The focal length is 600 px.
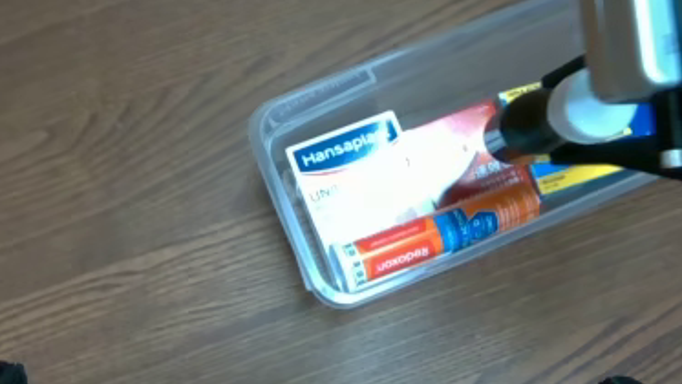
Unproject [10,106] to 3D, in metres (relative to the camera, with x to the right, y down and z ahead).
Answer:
(-0.262, -0.067, 0.454)

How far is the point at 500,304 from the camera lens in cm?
43.2

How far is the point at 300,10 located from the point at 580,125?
29.6 centimetres

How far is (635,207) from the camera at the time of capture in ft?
1.496

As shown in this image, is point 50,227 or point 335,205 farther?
point 50,227

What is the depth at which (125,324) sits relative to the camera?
413 millimetres

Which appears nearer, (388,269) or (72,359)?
(388,269)

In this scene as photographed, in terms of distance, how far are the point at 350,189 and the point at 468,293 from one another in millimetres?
117

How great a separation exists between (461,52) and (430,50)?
0.120 feet

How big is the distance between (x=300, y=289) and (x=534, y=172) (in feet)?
0.605

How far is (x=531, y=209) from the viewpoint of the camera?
15.25 inches

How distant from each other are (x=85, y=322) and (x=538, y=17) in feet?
1.234

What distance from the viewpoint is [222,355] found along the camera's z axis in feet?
1.350

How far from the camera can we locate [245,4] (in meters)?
0.489

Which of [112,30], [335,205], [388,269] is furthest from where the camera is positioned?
[112,30]

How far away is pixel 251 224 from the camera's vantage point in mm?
438

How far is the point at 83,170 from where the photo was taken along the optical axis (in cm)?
44.3

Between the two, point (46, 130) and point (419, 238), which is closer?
point (419, 238)

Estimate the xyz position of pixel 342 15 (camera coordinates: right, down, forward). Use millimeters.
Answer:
(1, -146, 490)

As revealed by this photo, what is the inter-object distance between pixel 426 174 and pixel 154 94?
0.729 ft

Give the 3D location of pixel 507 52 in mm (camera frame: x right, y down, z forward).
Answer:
(133, -112, 484)

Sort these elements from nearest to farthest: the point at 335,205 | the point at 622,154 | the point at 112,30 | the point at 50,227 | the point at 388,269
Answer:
the point at 622,154, the point at 388,269, the point at 335,205, the point at 50,227, the point at 112,30

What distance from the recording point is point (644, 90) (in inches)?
7.31
